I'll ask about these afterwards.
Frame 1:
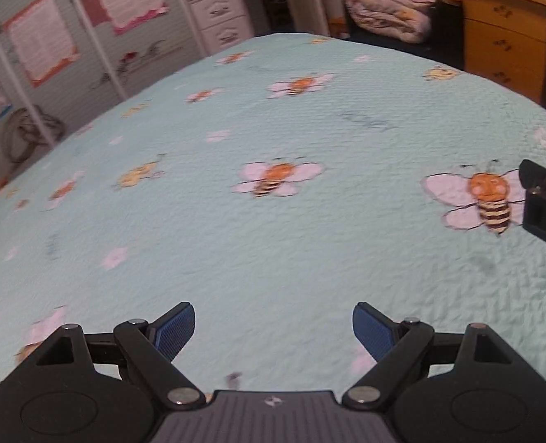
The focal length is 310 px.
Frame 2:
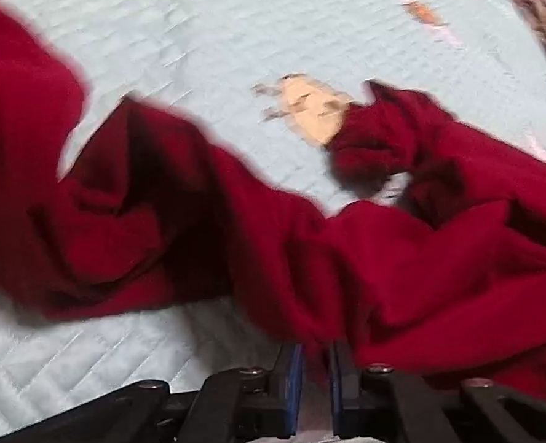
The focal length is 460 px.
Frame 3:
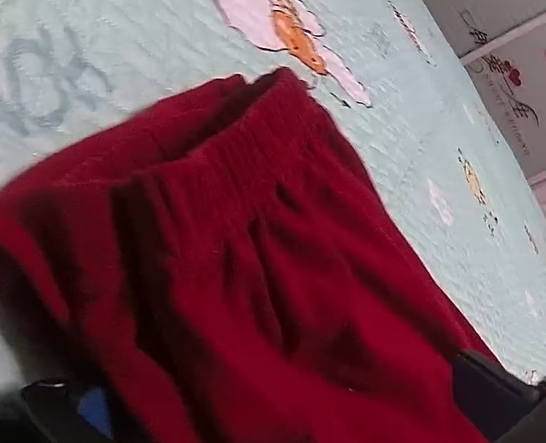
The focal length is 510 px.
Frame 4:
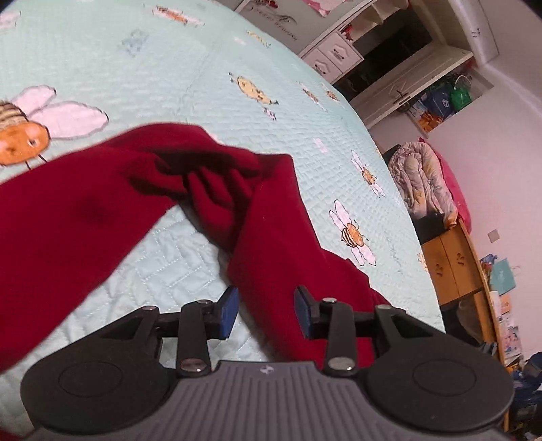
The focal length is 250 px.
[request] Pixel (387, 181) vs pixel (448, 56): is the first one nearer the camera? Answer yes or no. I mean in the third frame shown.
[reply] Yes.
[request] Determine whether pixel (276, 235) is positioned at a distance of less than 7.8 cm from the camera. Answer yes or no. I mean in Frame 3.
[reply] No.
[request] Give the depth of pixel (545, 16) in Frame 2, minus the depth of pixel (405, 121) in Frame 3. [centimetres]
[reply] 91.5 cm.
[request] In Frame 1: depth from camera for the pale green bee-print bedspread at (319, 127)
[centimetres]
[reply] 59.3 cm.
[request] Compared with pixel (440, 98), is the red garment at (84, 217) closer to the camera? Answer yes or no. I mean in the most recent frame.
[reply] Yes.
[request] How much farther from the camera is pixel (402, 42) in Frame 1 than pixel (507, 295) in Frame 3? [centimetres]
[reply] 61.6 cm.
